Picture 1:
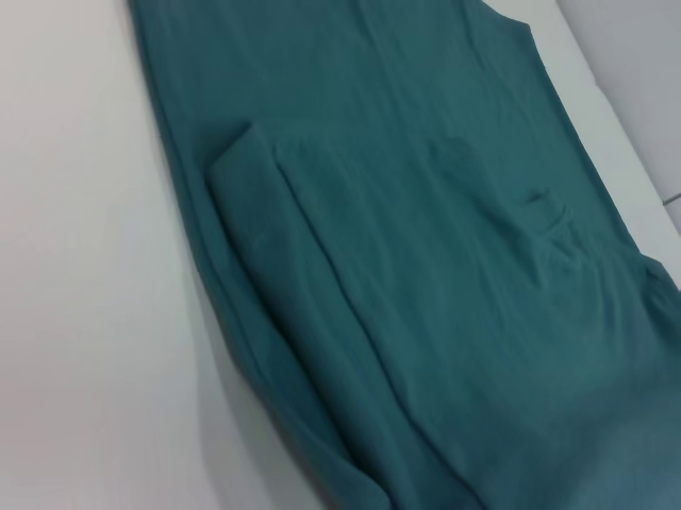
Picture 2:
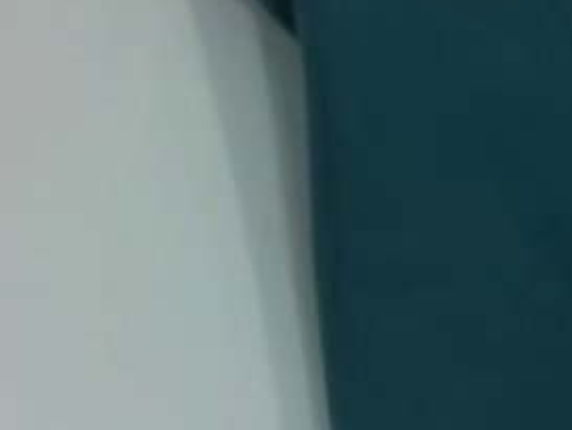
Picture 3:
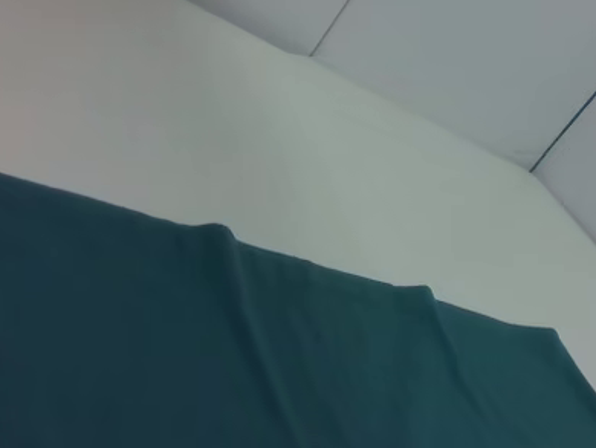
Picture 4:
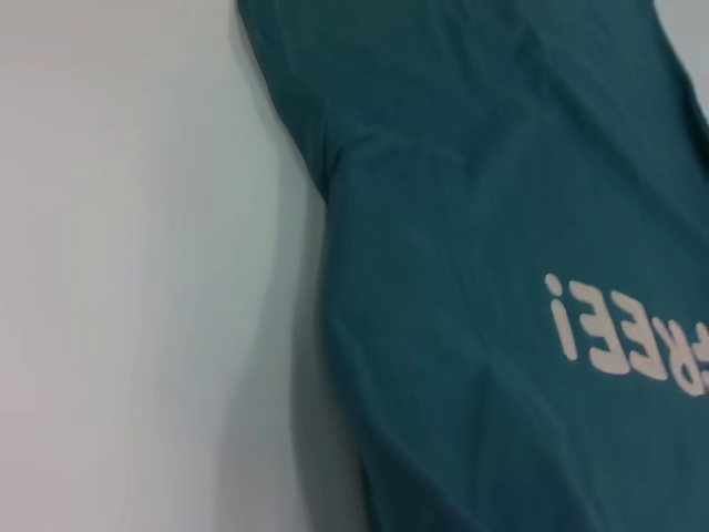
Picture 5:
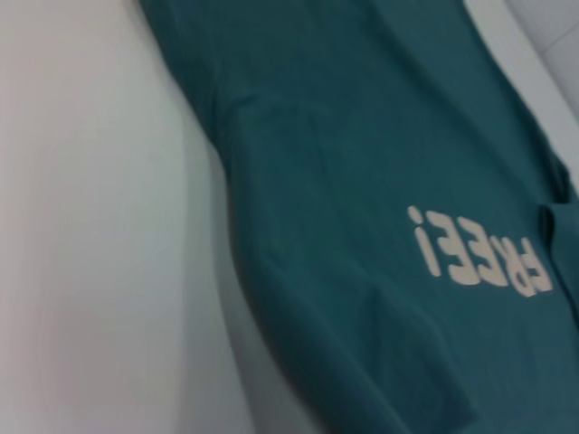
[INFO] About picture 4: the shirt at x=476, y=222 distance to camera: 345 mm
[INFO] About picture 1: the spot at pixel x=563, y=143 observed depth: 595 mm
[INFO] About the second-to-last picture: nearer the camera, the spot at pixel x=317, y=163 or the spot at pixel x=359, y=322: The spot at pixel x=359, y=322
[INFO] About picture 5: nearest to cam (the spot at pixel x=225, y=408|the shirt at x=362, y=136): The spot at pixel x=225, y=408
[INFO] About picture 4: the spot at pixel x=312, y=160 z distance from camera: 293 mm
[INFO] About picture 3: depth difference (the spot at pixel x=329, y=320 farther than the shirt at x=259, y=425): 118 mm
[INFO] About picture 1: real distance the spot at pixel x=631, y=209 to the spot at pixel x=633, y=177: 106 mm
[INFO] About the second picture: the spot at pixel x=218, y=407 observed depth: 235 mm
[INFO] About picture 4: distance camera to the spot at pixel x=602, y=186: 461 mm
